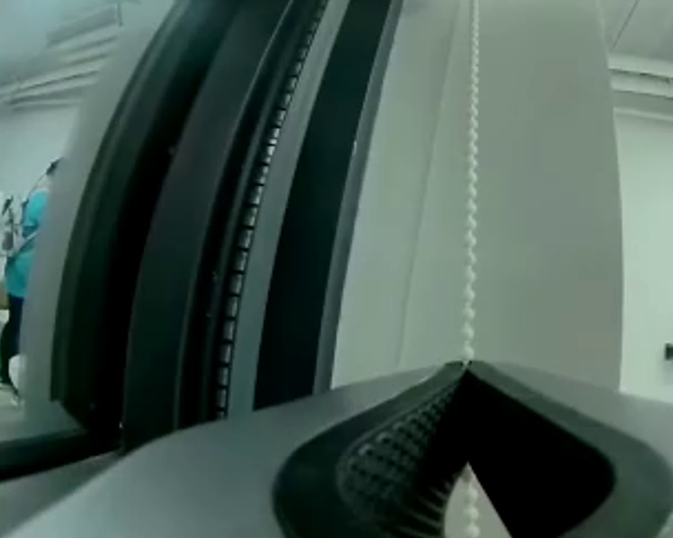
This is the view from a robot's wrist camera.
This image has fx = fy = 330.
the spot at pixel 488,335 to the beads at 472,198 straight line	4.4 in
